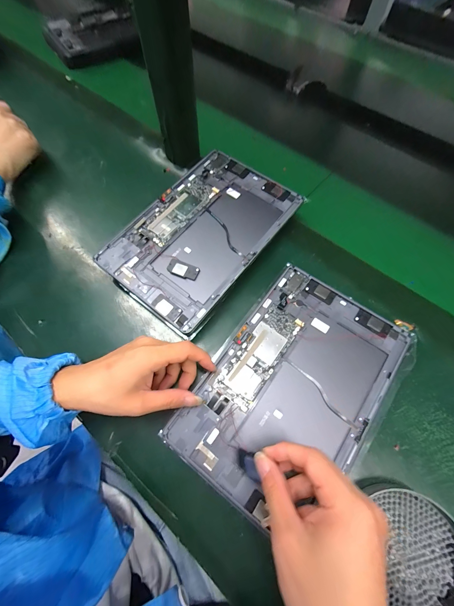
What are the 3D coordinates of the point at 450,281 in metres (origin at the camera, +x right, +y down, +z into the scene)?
(0.414, -0.038, 0.445)

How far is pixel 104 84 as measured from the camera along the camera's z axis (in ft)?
2.21

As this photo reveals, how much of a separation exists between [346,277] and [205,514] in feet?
1.06

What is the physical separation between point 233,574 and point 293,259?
1.160ft

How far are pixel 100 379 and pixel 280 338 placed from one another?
0.19 meters

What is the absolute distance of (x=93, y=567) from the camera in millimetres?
217

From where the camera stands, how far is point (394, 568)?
20.2 cm

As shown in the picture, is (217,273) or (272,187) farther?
(272,187)

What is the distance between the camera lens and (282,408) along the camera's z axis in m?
0.25

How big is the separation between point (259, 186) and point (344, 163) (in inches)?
20.90

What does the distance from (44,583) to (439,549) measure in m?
0.34

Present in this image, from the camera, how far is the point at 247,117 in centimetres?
69.0

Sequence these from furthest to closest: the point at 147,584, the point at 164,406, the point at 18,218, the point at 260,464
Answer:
the point at 18,218, the point at 147,584, the point at 164,406, the point at 260,464

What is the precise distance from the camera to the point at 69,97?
519 mm

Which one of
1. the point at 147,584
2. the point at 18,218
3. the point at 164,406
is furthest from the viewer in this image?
the point at 18,218

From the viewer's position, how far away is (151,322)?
1.014 ft

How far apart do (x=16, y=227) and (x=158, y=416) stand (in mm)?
350

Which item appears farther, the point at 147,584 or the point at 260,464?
the point at 147,584

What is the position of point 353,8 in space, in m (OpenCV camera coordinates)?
(0.350, -0.809, 0.703)

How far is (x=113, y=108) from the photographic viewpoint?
507 mm

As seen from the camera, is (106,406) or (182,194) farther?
(182,194)

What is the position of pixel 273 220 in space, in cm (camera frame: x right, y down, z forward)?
(6.3, -11.2, 33.3)

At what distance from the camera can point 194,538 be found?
0.22 m
